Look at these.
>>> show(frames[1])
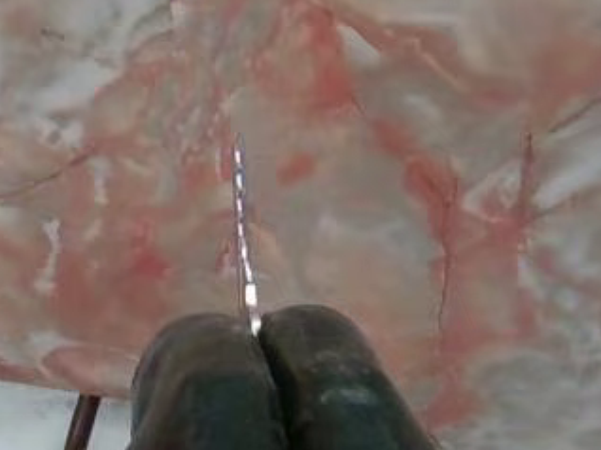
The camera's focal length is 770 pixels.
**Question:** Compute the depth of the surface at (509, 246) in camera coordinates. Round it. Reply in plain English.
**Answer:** I'd say 47cm.

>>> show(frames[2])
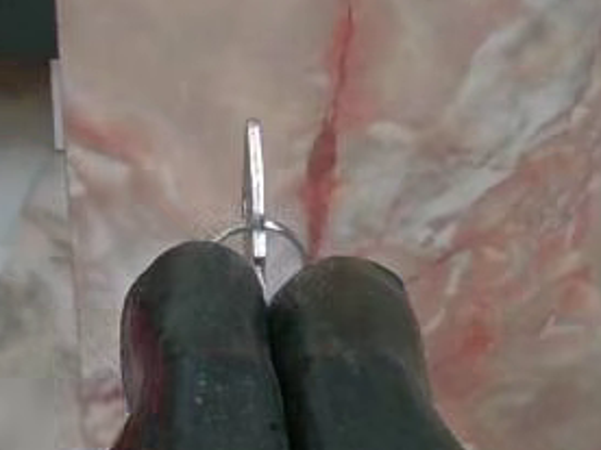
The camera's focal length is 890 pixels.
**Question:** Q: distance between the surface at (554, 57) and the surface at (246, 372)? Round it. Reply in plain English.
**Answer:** roughly 42cm

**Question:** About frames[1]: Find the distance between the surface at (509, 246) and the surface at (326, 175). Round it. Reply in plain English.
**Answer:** ~12cm

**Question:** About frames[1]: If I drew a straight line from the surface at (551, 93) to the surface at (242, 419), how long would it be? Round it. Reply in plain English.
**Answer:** Estimated: 36cm.

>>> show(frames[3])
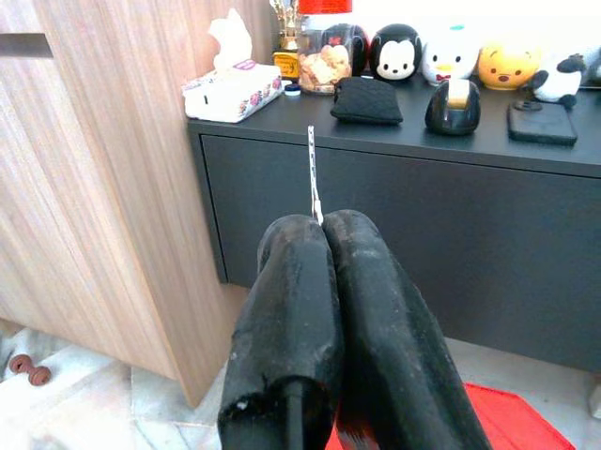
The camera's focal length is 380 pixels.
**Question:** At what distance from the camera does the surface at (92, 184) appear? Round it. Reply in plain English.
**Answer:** About 50cm from the camera.

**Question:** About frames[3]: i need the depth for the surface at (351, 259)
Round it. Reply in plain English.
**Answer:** 7cm, roughly.

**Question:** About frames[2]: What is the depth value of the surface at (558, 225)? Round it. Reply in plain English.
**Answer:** The surface at (558, 225) sits about 54cm away.

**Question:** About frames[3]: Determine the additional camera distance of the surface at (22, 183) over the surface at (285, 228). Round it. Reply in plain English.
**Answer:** The gap is 47cm.

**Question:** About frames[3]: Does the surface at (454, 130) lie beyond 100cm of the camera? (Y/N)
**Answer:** N.

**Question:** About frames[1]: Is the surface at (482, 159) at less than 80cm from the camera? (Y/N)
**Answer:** Y.

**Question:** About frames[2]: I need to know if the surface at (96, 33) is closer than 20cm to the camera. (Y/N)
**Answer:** N.

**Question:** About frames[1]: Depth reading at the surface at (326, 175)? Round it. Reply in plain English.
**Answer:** That's 44cm.

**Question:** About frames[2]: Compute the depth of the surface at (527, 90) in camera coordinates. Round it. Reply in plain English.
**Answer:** It's 47cm away.

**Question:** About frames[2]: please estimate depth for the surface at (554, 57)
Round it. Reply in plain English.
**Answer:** It's about 46cm away.

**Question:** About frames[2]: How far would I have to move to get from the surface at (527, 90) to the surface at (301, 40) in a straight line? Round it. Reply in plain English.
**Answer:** The distance is about 13cm.

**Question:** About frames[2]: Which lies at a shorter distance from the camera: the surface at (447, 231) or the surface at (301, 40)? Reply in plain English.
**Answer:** That's the surface at (301, 40).

